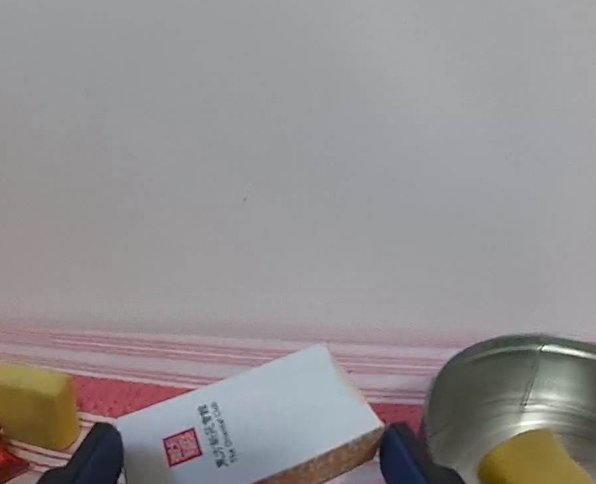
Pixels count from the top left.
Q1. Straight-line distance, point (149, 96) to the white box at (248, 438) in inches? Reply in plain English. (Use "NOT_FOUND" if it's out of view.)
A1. As the crow flies, point (149, 96) to the white box at (248, 438) is 13 in.

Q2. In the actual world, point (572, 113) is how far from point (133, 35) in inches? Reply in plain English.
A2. Point (572, 113) and point (133, 35) are 17 in apart.

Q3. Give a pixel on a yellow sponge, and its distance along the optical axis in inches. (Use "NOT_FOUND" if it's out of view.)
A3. (541, 477), 6 in

